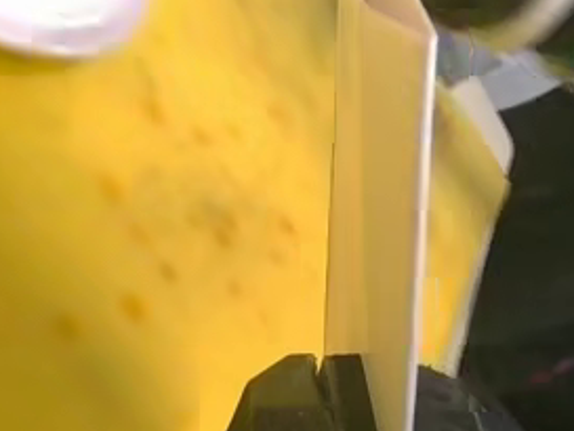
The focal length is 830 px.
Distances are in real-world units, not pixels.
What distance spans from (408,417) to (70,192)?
0.11m

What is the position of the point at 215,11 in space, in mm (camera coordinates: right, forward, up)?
(-22, 259, 61)

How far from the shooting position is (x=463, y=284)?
1.114 ft

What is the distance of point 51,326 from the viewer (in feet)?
0.47

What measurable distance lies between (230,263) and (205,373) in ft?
0.12

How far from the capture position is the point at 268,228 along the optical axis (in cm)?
22.6

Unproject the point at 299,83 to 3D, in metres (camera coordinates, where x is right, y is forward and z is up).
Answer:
(0.004, 0.282, 0.043)

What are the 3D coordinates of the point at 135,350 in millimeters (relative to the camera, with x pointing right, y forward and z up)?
(-30, 159, -27)

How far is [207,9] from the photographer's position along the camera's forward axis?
0.834ft

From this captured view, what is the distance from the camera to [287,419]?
7.1cm

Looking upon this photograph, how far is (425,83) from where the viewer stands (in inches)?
2.52

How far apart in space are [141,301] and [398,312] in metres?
0.11

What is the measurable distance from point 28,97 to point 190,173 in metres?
0.05

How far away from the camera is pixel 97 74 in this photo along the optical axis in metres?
0.19

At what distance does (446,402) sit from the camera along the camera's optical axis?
0.07 metres

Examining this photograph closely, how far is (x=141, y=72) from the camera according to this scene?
0.680 ft
